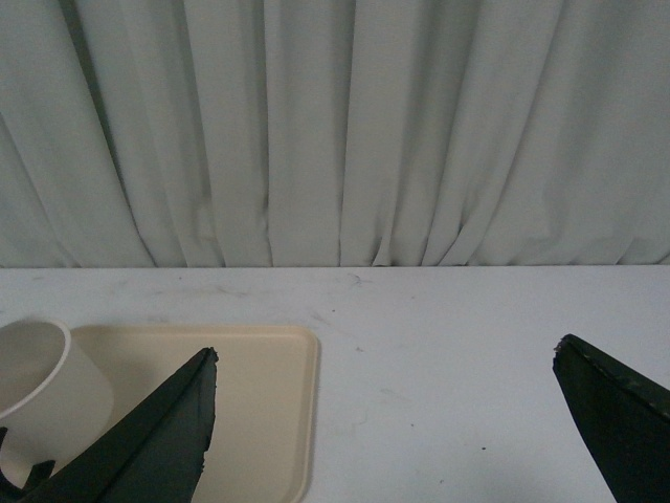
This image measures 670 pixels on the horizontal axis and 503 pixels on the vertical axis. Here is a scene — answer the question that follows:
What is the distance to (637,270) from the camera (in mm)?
597

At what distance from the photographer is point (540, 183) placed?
523mm

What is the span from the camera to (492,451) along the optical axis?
35.5cm

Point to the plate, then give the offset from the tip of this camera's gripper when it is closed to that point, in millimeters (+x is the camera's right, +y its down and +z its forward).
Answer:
(262, 408), offset (-78, 122, 295)

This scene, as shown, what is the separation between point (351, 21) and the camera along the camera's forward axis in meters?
0.429

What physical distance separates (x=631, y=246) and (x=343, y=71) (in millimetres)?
476

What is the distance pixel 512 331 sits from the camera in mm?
490

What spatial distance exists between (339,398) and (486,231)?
1.013 ft

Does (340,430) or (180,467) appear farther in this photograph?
(340,430)

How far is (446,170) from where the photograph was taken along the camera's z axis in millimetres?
507

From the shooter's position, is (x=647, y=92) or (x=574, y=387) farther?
(x=647, y=92)

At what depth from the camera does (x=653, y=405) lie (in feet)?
0.230

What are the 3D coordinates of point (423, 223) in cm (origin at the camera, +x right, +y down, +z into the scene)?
(11.8, -4.4, 56.1)

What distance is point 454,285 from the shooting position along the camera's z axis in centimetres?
57.1

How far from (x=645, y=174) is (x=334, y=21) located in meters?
0.421

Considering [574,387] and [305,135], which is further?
[305,135]

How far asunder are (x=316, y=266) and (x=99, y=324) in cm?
29.1

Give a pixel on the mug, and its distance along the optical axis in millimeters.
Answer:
(42, 399), 303 millimeters

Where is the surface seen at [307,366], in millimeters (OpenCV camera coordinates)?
(-30, 117, 443)
